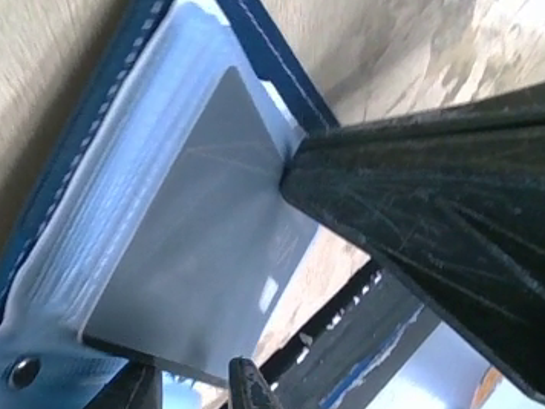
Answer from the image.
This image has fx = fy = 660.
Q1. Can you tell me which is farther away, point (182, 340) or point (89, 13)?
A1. point (182, 340)

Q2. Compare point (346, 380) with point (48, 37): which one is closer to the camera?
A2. point (48, 37)

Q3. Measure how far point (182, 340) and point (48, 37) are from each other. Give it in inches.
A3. 3.2 in

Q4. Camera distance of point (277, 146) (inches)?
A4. 6.2 in

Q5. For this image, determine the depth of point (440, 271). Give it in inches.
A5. 6.1 in

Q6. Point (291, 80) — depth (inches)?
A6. 5.8 in

